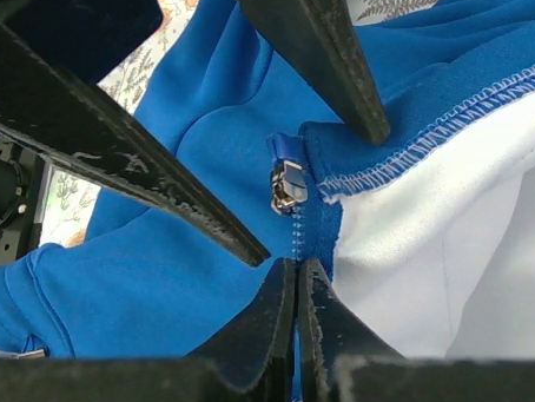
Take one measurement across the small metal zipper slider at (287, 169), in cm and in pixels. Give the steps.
True size ≈ 2.3 cm
Edge pixels: (285, 136), (290, 214)
Size in the image = √((290 − 285)² + (214 − 136)²) = 78 px
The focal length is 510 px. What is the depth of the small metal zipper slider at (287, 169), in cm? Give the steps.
Distance from the camera = focal length × true size / size in the image = 510 × 2.3 / 78 = 15.0 cm
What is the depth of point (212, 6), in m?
0.375
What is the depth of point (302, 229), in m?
0.143
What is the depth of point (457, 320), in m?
0.204
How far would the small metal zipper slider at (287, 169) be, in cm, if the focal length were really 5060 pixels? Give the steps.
Distance from the camera = focal length × true size / size in the image = 5060 × 2.3 / 78 = 149.2 cm
